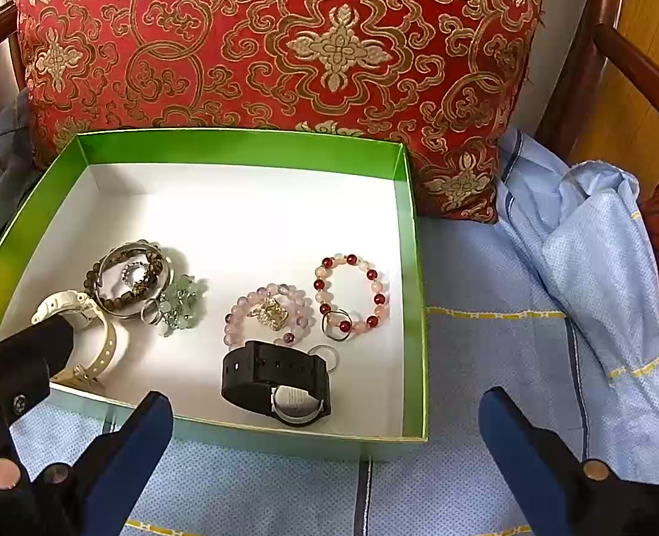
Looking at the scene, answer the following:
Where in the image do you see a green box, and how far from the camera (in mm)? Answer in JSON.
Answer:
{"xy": [411, 280], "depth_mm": 206}

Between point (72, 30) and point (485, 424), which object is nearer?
point (485, 424)

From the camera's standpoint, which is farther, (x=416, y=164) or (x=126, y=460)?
(x=416, y=164)

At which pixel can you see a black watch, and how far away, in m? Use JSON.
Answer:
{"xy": [279, 382], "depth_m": 0.165}

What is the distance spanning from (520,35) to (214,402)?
0.32 m

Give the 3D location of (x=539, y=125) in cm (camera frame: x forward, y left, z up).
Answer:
(44.8, -29.7, 20.6)

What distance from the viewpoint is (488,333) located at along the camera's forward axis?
0.840 ft

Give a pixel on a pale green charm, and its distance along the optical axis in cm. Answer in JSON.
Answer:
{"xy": [178, 307], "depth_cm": 24.4}

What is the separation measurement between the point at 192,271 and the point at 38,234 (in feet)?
0.44

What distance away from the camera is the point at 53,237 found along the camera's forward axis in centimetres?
24.5

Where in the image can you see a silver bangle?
(131, 280)

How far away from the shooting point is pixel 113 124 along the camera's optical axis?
0.26m

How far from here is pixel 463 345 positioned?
24.9cm

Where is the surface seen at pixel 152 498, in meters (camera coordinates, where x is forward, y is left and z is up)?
(0.173, 0.105, -0.135)

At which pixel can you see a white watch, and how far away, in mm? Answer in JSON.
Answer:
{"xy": [89, 328], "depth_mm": 231}

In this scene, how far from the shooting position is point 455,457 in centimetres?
20.1

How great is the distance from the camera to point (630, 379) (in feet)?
0.66

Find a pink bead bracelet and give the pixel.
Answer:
(268, 313)

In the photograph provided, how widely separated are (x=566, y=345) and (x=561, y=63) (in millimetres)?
380

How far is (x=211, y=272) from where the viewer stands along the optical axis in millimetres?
269

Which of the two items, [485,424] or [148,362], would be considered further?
[148,362]

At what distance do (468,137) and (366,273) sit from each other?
0.13 m

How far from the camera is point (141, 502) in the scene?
0.17m
